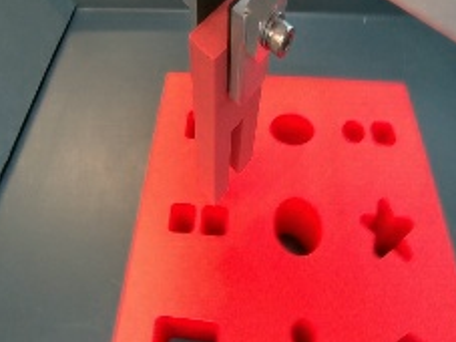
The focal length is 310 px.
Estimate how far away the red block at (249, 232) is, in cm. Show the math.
Real size: about 22.6 cm
Edge pixels: (135, 232), (446, 232)
Size in pixels = 446 - 135 = 311 px
Depth = focal length * real size / size in pixels = 310 * 22.6 / 311 = 22.5 cm
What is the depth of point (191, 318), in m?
0.205
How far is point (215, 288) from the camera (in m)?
0.213
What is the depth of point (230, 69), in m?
0.133
